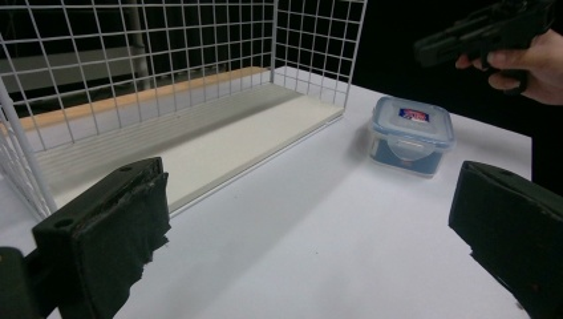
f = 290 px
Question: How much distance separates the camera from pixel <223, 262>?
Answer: It's roughly 21.6 cm from the lens.

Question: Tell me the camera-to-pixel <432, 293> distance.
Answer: Estimated at 20.9 cm.

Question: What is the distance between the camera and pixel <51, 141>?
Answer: Depth: 29.8 cm.

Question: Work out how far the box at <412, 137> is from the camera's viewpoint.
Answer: The camera is 31.8 cm from the box at <412, 137>.

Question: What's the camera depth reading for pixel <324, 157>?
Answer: Somewhere near 35.9 cm.

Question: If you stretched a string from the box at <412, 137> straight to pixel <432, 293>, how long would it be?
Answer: About 16.7 cm apart.

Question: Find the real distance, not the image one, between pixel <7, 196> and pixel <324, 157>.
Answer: Looks like 31.7 cm.

